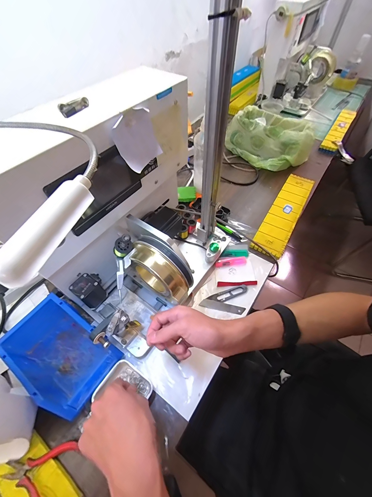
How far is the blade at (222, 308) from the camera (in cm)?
47.4
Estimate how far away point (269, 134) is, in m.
0.706
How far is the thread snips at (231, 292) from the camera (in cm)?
49.0
